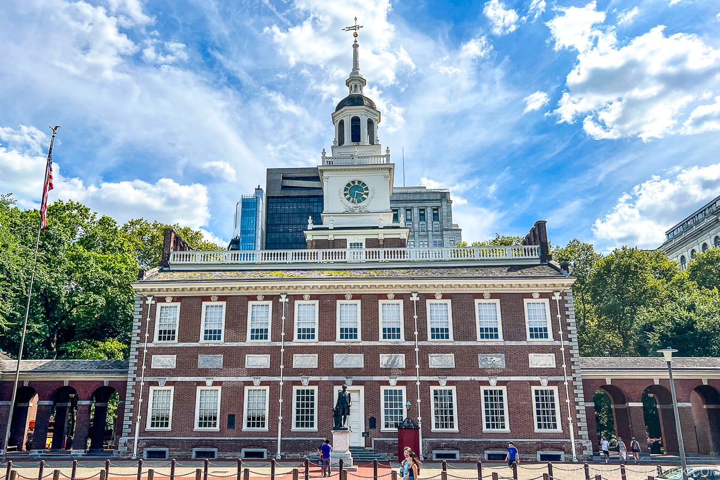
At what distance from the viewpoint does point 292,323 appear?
29344 millimetres

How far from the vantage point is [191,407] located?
28.3m

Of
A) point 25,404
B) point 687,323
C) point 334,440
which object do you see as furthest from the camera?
point 687,323

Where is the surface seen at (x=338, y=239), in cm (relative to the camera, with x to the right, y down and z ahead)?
(-157, -6, 3925)

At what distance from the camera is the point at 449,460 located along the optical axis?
26.9 m

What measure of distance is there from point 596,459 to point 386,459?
412 inches

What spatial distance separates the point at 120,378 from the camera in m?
29.3

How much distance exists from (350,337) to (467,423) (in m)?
7.34

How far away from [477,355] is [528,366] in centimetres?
265

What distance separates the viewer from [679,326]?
37.8 m

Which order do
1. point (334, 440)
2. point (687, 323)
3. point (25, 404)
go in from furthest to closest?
point (687, 323) > point (25, 404) > point (334, 440)

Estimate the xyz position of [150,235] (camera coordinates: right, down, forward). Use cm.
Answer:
(-2110, -45, 5522)

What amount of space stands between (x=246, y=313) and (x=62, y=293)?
16.0 m

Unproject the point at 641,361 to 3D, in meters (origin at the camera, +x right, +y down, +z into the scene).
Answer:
(15.17, 6.54, 29.56)

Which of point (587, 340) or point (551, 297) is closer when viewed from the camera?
point (551, 297)

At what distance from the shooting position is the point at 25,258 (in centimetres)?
3728

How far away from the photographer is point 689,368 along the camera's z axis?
92.1 feet

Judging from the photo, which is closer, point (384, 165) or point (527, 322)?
point (527, 322)

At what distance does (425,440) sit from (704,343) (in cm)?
2237

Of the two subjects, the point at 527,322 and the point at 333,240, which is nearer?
the point at 527,322

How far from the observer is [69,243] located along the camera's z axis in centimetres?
4191

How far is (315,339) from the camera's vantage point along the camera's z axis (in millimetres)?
29016

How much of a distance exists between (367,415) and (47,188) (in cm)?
2055
